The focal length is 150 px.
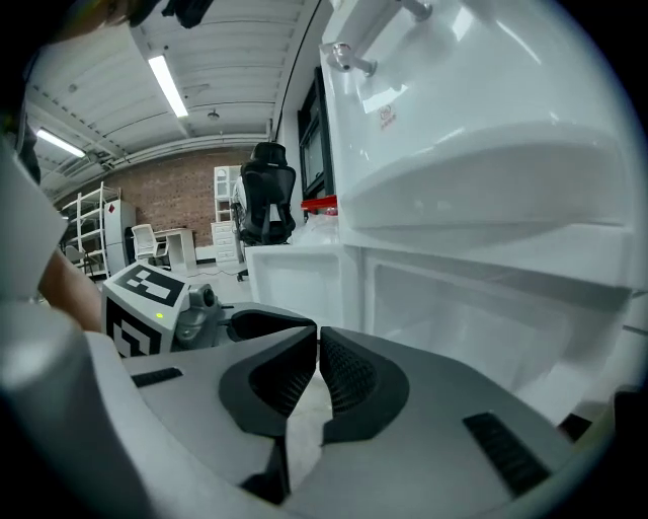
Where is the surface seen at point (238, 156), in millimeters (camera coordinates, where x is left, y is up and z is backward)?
(1786, 2100, -2632)

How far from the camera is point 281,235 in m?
1.341

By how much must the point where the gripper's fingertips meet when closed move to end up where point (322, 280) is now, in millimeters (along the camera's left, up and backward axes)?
(-4, 4, -211)

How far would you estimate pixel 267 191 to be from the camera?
48.66 inches

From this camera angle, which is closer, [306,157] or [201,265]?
[306,157]

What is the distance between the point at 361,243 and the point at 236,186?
1440mm

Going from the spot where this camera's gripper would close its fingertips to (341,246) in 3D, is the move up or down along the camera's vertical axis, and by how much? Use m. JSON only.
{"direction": "up", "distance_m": 0.070}

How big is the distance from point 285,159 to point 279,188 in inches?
11.38

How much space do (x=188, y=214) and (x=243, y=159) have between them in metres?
1.592

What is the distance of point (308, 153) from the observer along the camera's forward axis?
6.702ft

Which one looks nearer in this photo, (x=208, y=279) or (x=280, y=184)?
(x=280, y=184)

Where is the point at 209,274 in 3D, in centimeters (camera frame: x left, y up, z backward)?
(154.5, -23.4, -178.0)

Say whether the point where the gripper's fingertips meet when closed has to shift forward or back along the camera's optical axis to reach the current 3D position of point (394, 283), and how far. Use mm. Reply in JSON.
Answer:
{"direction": "forward", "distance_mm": 107}

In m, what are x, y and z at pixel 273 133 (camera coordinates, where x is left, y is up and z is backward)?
(1.031, 2.557, -2.585)

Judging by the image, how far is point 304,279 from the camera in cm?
34.5

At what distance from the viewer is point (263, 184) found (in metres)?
1.199

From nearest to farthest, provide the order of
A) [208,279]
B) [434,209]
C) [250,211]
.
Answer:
1. [434,209]
2. [250,211]
3. [208,279]

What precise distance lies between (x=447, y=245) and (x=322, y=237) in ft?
0.947

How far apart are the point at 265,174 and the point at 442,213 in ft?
4.635

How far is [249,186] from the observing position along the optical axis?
114.2 centimetres

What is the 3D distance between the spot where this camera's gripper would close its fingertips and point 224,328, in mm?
90

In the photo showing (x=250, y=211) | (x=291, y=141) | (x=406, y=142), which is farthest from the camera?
(x=291, y=141)

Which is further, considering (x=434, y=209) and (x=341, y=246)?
(x=341, y=246)

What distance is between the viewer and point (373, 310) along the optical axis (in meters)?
0.242

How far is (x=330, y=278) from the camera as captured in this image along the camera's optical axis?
30.5cm

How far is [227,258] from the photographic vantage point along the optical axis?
2370mm

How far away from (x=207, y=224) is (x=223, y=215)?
428 millimetres
